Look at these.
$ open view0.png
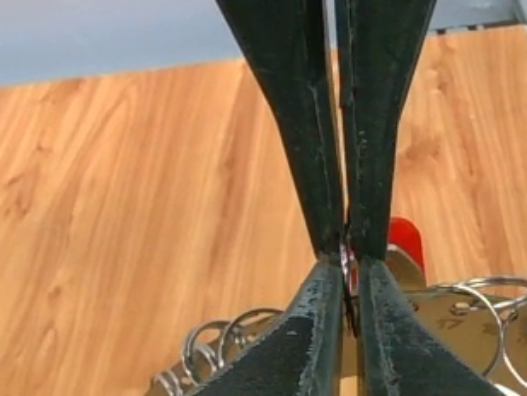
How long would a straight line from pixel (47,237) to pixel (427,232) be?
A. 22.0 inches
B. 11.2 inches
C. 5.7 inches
B
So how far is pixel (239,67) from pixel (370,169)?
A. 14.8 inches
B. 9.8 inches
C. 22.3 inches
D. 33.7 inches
C
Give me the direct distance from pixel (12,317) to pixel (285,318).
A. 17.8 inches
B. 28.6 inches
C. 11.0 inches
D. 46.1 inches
A
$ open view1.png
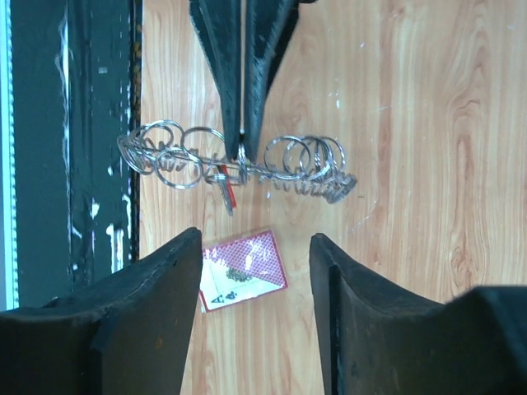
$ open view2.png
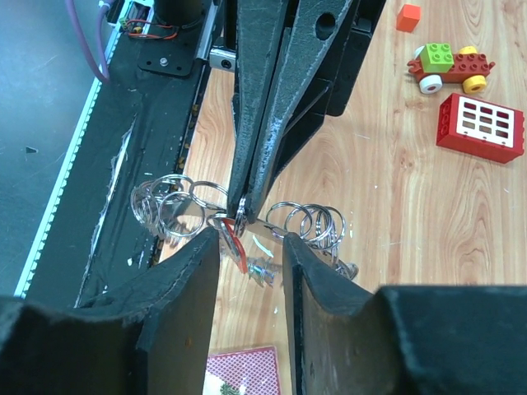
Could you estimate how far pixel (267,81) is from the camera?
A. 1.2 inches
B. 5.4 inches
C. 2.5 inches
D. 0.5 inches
B
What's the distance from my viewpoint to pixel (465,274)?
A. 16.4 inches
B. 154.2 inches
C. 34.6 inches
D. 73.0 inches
A
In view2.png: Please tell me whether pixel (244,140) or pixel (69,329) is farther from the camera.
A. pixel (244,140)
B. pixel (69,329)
A
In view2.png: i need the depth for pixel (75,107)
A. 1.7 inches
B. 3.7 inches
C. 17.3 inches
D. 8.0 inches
C
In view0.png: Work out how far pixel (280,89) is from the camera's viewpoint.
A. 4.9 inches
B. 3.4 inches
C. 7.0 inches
A
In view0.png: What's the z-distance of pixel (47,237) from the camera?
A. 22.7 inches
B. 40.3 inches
A
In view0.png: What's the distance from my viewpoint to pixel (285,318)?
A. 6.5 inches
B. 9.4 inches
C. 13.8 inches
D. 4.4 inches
D
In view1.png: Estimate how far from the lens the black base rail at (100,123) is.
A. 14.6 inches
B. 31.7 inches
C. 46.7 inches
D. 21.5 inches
A
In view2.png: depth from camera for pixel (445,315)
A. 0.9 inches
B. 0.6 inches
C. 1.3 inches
C
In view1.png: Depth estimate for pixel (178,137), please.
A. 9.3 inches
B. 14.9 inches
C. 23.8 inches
B
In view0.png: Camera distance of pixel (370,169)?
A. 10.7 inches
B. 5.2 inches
B
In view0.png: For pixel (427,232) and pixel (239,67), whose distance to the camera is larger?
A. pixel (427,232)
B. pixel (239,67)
B
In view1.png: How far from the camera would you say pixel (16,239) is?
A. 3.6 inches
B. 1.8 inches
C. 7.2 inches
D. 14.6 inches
D
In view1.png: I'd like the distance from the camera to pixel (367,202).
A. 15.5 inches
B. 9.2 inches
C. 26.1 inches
A
